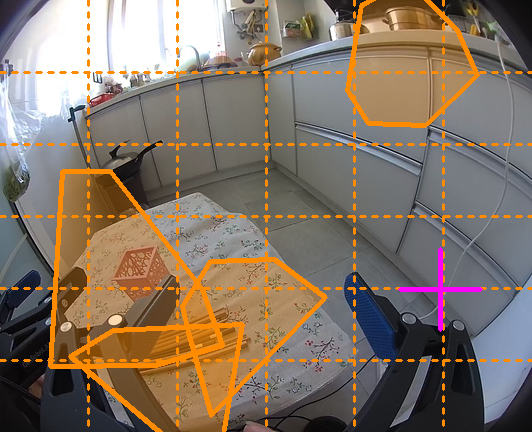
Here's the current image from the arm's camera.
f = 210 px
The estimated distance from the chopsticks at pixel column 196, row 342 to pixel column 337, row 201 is 793 mm.
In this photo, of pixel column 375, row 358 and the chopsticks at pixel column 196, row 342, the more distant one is pixel column 375, row 358.
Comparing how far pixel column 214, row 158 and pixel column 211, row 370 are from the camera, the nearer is pixel column 211, row 370.
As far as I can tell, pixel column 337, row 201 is 872 mm from the camera.
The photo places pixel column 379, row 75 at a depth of 413 mm.
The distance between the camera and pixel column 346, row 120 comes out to 638 mm.
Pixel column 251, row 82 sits 1117 mm from the camera.
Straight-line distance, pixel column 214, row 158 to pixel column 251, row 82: 587 mm.
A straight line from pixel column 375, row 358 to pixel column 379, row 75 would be 799 mm long.
